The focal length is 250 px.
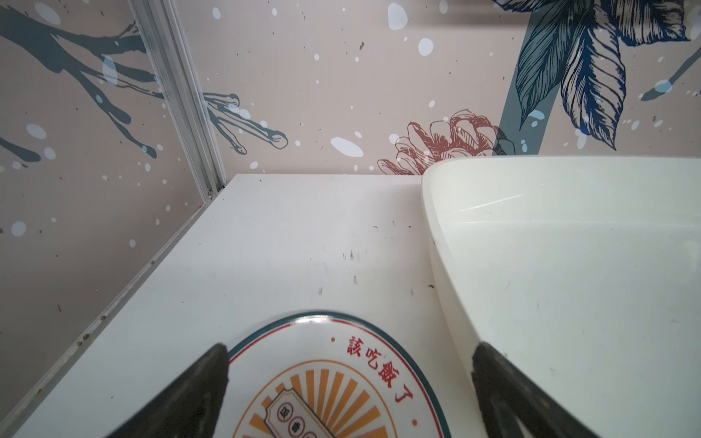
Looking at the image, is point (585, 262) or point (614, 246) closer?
point (585, 262)

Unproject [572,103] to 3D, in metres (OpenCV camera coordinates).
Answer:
(0.389, -0.180, 0.427)

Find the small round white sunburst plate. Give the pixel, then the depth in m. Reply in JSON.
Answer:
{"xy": [333, 382], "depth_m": 0.191}

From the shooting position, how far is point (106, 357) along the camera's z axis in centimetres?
21.3

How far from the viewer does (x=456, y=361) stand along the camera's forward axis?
0.204m

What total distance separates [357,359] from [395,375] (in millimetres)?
32

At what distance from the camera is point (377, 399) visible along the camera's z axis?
0.181 meters

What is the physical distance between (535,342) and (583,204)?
0.230 metres

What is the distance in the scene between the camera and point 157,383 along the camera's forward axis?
196 mm

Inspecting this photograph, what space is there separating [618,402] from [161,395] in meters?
0.279

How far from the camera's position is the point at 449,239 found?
31.3cm

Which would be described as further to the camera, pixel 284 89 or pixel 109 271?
pixel 284 89

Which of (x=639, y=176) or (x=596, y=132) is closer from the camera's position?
(x=639, y=176)

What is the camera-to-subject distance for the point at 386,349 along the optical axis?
20.0 centimetres

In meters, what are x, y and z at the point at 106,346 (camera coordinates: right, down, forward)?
(-0.217, 0.112, 0.221)

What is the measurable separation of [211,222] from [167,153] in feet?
0.471

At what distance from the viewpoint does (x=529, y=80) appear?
412 mm

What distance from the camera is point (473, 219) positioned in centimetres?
33.4
